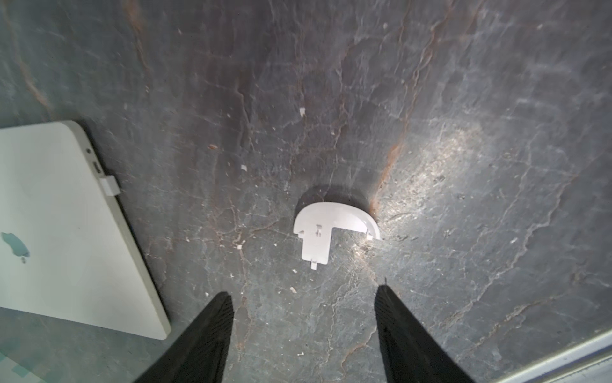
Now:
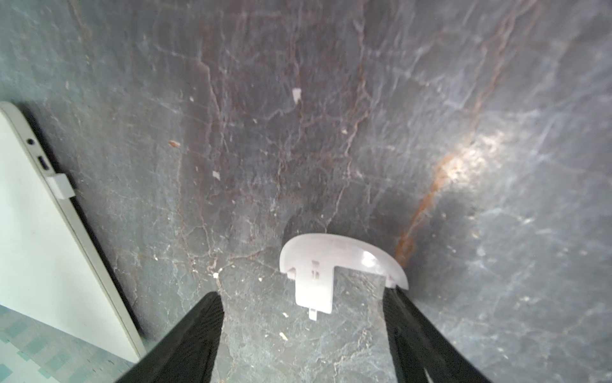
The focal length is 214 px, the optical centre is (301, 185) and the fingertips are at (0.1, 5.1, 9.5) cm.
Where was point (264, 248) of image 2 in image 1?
[279, 219]
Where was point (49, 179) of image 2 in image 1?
[102, 180]
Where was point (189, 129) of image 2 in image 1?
[225, 136]
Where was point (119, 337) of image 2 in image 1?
[148, 317]
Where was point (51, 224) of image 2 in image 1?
[100, 219]
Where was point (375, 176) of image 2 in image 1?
[353, 160]
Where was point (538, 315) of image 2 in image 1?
[455, 240]
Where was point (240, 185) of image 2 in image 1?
[262, 173]
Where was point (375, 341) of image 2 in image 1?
[360, 280]
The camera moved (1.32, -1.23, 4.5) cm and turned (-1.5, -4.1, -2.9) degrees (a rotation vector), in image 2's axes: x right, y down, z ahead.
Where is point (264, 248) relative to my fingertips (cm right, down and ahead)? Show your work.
In image 1: (279, 219)
Lens distortion: small
Without the rotation = (279, 219) rotated by (1.5, 4.1, 2.9) degrees = (293, 212)
Shift in y = 212 - 248 = -36 px
Pixels from centre = 212 - 185 = 27 px
Depth = (focal length · move down - pixels from centre · move ahead) / shift = (214 · (-1.23) - 27 · 4.5) / (-36) = (-263.22 - 121.5) / (-36) = -384.72 / (-36) = 10.7 cm
Right of the camera ≈ -1.8 cm
Down from the camera ≈ 2.9 cm
From the fingertips = (right, down, depth) - fingertips = (-1.8, 2.9, 10.7) - (0.1, 5.1, 9.5) = (-1.9, -2.2, 1.2) cm
Is that point where the fingertips would close? no
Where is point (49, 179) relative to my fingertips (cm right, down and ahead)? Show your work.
In image 1: (102, 180)
Lens distortion: small
Without the rotation = (102, 180) rotated by (1.5, 4.1, 2.9) degrees = (129, 166)
Shift in x = 129 - 49 = 80 px
Pixels from centre = 129 - 301 = -172 px
Depth = (focal length · move right - pixels from centre · move ahead) / shift = (214 · 1.32 - (-172) · 4.5) / 80 = (282.48 - (-774)) / 80 = 1056.48 / 80 = 13.2 cm
Right of the camera = (x - centre x) · depth / focal length = (49 - 301) · 13.2 / 214 = -15.5 cm
Down from the camera = (y - centre y) · depth / focal length = (179 - 185) · 13.2 / 214 = -0.4 cm
From the fingertips = (right, down, depth) - fingertips = (-15.5, -0.4, 13.2) - (0.1, 5.1, 9.5) = (-15.6, -5.5, 3.7) cm
Is that point where the fingertips would close? no
